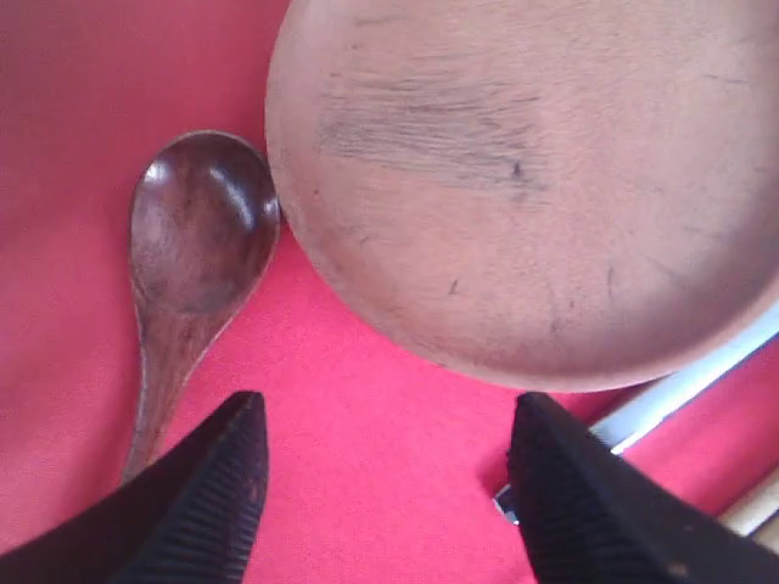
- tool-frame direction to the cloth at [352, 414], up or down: down
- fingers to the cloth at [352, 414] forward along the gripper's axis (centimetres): 4.0
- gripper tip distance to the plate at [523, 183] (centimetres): 8.3
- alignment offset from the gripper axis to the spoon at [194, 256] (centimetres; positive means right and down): [-5.4, -1.9]
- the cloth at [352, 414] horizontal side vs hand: left
